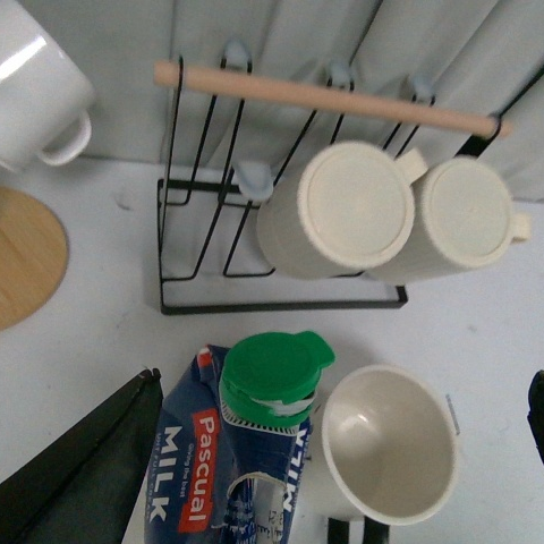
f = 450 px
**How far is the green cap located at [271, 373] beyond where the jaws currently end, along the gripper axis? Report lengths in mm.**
28 millimetres

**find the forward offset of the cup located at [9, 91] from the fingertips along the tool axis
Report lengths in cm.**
16.6 centimetres

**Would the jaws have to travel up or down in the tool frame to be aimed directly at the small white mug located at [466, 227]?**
down

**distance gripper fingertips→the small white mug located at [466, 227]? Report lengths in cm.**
21.5 centimetres

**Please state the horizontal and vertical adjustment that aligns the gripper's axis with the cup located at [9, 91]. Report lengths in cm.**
15.3 centimetres left, then 3.8 centimetres up

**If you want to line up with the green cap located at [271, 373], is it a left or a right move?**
left

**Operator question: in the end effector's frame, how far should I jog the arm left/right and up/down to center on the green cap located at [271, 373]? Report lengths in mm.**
16 millimetres left, then 25 millimetres down

